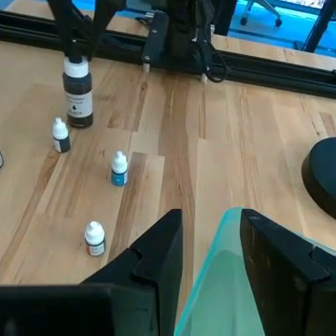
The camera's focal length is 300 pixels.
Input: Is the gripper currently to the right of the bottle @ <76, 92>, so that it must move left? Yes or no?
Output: yes
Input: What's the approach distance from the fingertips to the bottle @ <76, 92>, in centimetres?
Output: Roughly 30 centimetres.
